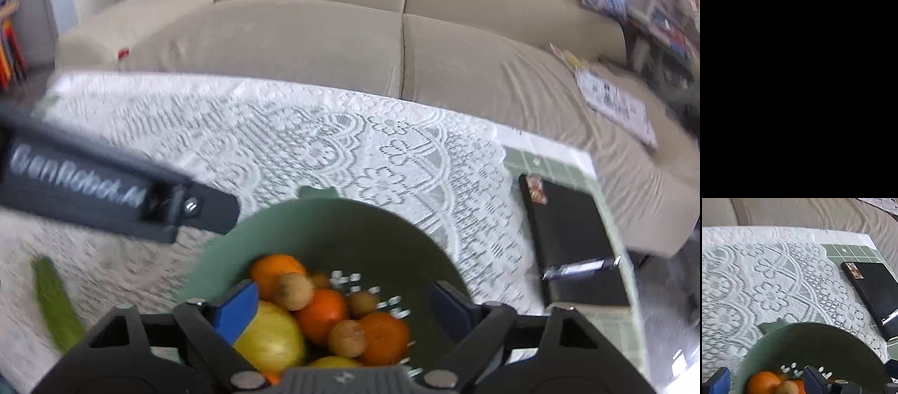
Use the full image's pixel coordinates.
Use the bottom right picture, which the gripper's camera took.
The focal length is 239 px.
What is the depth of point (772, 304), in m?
0.402
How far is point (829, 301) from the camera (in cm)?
43.8
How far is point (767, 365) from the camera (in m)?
0.295
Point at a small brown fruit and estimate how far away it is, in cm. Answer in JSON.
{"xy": [787, 391], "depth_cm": 24.7}
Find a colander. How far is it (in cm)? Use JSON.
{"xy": [816, 344], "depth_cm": 30.9}
